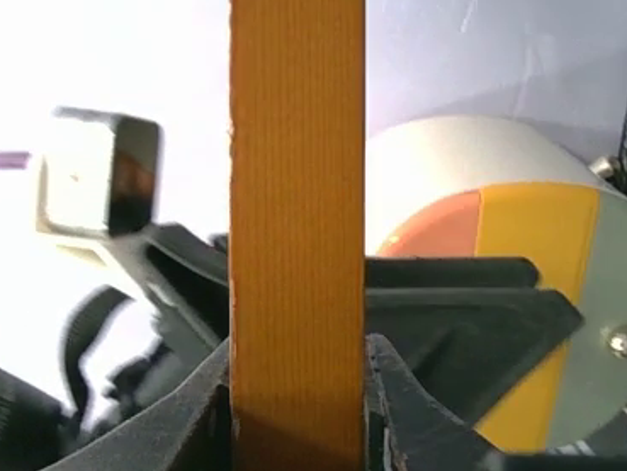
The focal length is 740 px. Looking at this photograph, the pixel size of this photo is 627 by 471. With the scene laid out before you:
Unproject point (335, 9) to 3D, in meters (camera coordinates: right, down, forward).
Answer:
(0.003, -0.030, 0.100)

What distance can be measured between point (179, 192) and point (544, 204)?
311 mm

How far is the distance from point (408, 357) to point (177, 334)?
7.5 centimetres

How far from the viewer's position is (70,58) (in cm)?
58.9

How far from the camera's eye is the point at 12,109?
1.964 ft

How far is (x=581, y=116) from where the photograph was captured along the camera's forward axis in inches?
25.27

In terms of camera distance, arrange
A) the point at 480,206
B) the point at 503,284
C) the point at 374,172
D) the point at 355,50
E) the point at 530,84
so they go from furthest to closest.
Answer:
1. the point at 530,84
2. the point at 374,172
3. the point at 480,206
4. the point at 503,284
5. the point at 355,50

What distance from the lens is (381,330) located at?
0.20 metres

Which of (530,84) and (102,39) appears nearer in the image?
(102,39)

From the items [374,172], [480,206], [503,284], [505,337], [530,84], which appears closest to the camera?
[505,337]

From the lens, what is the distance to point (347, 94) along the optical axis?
0.331ft

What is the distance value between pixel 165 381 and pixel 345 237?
16.2cm

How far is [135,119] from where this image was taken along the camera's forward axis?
26.2 cm

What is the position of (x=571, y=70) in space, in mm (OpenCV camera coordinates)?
(222, -141, 627)

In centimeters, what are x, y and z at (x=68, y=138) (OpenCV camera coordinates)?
(-8.1, -3.2, 24.9)

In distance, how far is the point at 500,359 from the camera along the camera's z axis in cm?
20.0

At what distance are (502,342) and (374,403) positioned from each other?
105 mm

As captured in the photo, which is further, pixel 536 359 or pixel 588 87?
pixel 588 87

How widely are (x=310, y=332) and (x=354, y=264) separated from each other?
0.01 m

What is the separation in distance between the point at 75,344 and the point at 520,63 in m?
0.47

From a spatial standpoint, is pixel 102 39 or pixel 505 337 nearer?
pixel 505 337

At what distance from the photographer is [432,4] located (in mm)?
599

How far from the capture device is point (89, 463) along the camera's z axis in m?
0.08
